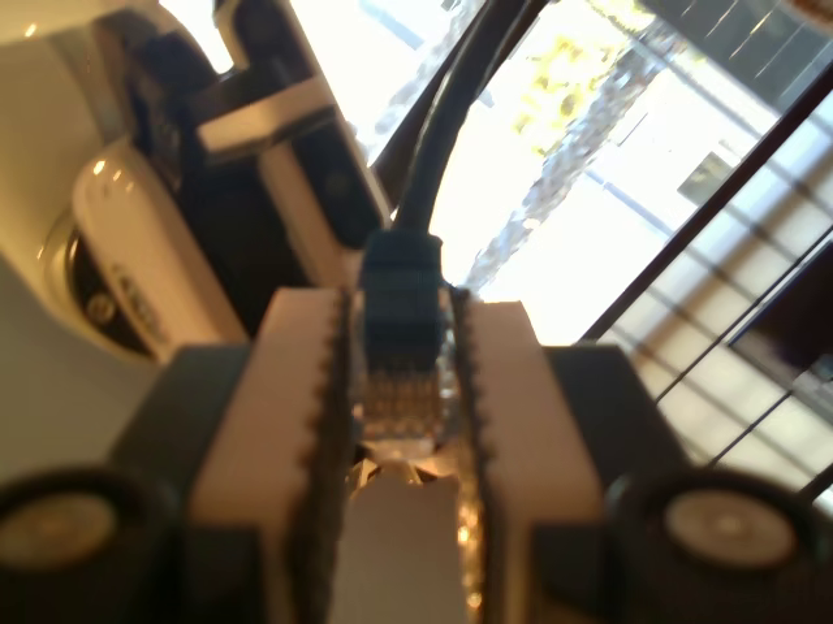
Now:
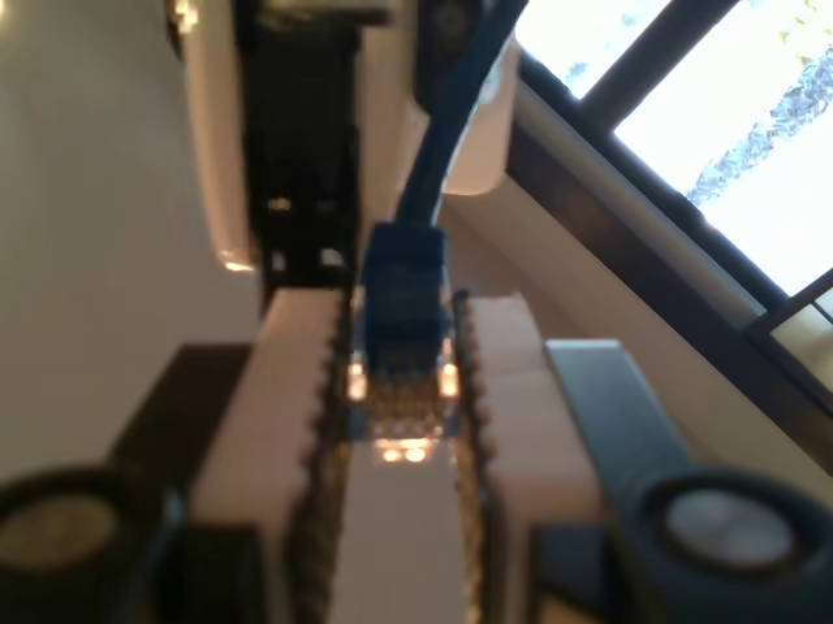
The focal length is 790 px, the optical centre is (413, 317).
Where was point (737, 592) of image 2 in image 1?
on the gripper
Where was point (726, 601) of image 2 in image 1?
on the gripper
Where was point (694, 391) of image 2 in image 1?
hidden
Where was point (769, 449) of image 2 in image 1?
hidden
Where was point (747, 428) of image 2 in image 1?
hidden
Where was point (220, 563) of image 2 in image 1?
on the gripper
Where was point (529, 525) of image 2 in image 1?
on the gripper
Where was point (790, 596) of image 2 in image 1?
on the gripper
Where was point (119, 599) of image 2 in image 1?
on the gripper
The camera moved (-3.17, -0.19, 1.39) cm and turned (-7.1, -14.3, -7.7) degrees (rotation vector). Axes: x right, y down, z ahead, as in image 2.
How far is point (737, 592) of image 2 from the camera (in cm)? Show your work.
Match in image 1: it moves with the camera, so can't triangulate
Estimated depth ≈ 6.4 cm
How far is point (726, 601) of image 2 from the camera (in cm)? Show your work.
Match in image 1: it moves with the camera, so can't triangulate
Estimated depth ≈ 6.3 cm
